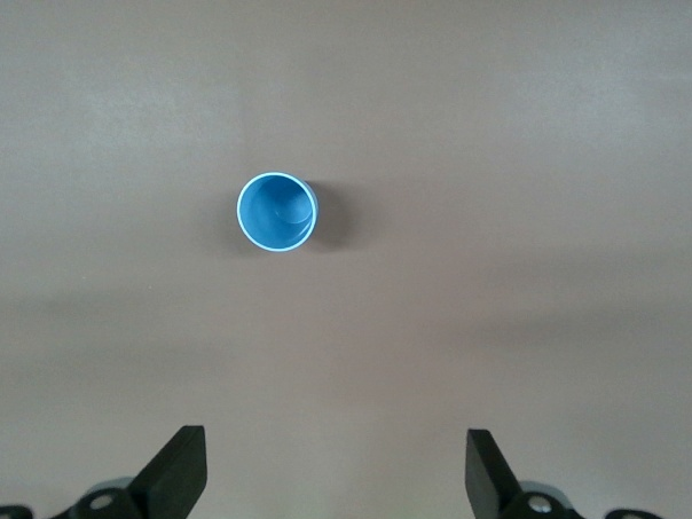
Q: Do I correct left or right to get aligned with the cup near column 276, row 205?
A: Left
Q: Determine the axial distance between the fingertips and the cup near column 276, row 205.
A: 38.9cm
